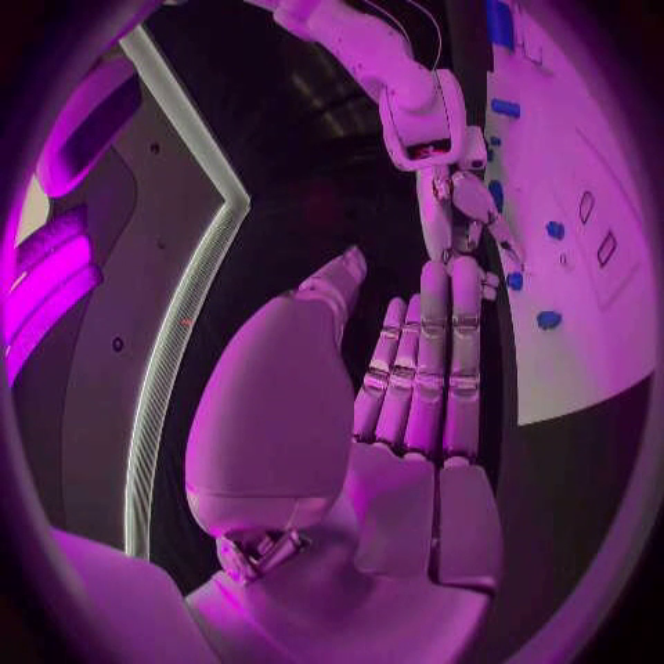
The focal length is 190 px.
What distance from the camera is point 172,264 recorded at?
924 millimetres

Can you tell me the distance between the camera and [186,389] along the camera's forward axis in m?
0.925

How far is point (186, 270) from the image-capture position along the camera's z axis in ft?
3.310

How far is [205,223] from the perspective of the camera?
1093mm

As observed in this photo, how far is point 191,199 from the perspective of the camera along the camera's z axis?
3.202 feet

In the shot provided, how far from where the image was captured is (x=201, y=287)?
1.088 meters

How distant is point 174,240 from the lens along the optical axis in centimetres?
92.1

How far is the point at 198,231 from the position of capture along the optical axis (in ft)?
3.472

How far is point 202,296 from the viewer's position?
1.099m
